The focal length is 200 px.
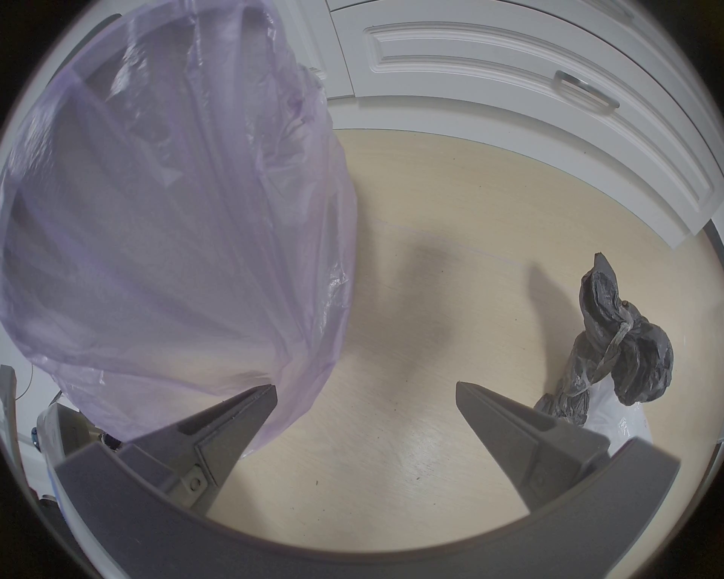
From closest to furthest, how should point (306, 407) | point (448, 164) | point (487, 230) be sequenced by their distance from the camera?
point (306, 407)
point (487, 230)
point (448, 164)

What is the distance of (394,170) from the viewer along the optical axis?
0.295 m

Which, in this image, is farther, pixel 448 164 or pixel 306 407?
pixel 448 164

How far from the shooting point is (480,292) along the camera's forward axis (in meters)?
0.195

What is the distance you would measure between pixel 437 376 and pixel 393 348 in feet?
0.174

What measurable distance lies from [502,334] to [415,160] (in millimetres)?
303

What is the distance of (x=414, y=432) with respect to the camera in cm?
15.8

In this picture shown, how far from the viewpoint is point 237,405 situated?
0.061 m

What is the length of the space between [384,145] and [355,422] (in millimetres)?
449

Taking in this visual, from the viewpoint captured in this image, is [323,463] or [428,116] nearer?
[323,463]

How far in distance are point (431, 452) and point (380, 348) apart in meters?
0.117

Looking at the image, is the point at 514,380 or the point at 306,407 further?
the point at 306,407

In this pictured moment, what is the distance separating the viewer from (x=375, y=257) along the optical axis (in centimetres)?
24.1

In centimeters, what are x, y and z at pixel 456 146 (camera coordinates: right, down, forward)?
(17.6, -26.6, 29.2)

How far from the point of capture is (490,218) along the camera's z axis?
0.225 metres

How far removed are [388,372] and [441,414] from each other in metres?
0.067

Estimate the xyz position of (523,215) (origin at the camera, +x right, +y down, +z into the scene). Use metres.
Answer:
(0.227, -0.105, 0.216)

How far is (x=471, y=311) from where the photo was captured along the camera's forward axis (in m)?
0.191

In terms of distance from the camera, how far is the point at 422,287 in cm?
21.3

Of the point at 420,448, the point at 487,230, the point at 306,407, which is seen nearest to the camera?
the point at 420,448

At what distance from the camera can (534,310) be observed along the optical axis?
172 mm

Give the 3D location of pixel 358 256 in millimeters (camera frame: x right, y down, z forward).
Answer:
(-4, -42, 247)

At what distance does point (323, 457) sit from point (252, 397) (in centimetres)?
15.8
